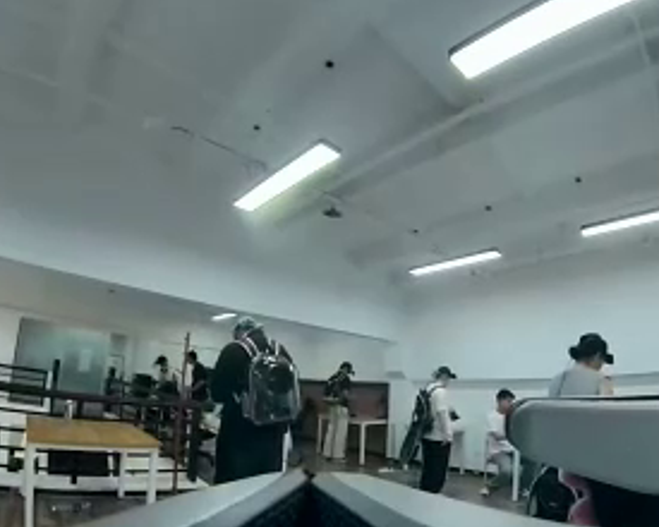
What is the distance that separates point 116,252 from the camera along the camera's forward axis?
3.471 m

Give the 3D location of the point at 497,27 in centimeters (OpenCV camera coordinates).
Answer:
(75.2, -106.6, 141.9)

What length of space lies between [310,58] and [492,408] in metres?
4.986

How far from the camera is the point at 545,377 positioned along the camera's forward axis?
445.4 centimetres

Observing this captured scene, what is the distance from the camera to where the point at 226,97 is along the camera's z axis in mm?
2994

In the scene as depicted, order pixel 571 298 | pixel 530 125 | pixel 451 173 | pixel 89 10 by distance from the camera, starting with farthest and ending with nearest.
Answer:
pixel 571 298 → pixel 451 173 → pixel 530 125 → pixel 89 10

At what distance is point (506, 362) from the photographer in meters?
4.867

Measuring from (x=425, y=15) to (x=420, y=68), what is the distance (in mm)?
446

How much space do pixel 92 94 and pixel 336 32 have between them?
7.123ft

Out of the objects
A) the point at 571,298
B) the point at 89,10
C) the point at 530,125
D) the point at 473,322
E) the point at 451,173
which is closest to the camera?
the point at 89,10

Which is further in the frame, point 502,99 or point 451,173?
point 451,173

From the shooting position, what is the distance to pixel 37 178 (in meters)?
3.002

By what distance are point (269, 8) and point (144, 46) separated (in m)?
1.052

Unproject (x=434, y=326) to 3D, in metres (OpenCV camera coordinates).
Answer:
(1.741, 1.028, 5.778)

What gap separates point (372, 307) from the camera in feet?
19.333

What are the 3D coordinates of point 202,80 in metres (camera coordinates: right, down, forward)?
(-1.052, -1.571, 2.820)

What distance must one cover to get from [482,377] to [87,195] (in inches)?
222.77

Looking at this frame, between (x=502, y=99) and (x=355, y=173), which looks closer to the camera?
(x=502, y=99)

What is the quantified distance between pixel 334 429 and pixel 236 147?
4.419 metres

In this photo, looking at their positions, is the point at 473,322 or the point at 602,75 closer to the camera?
the point at 602,75

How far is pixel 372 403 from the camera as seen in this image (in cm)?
601.9

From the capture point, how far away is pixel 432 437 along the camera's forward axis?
3.944m

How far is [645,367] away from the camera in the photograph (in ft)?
11.916
